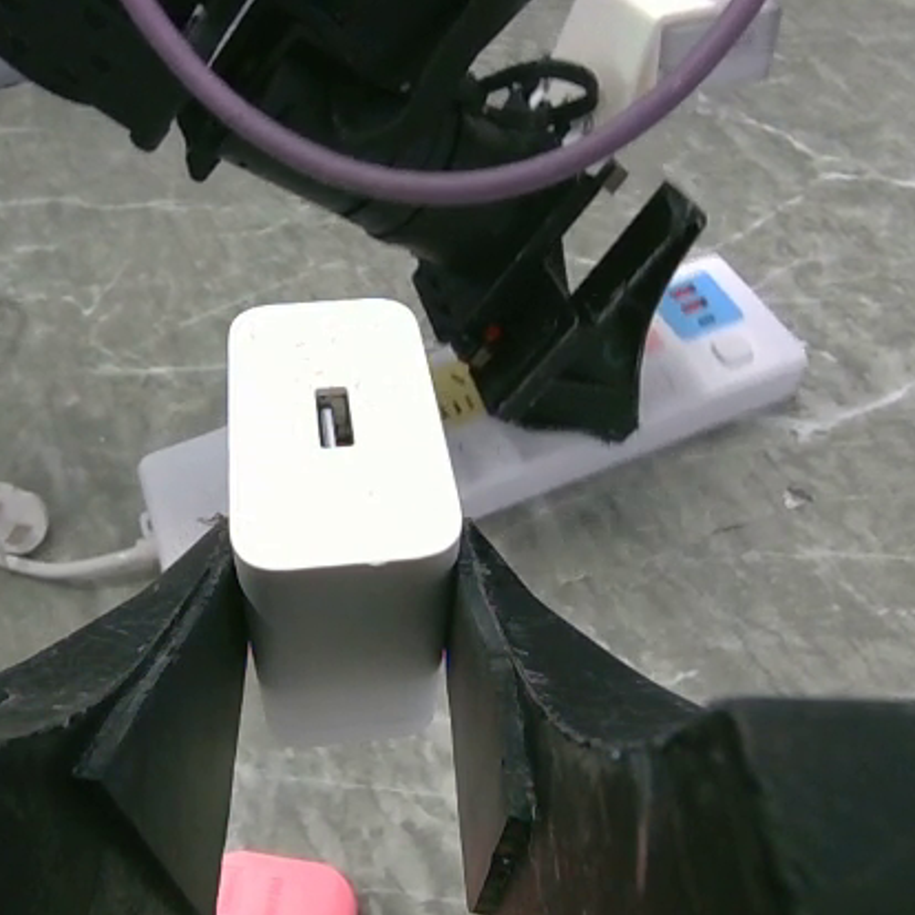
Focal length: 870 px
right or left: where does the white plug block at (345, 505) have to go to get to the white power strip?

right

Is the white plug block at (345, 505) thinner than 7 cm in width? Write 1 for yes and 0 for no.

1

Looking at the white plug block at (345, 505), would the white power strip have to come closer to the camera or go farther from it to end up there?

closer

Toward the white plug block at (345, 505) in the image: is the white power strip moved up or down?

down

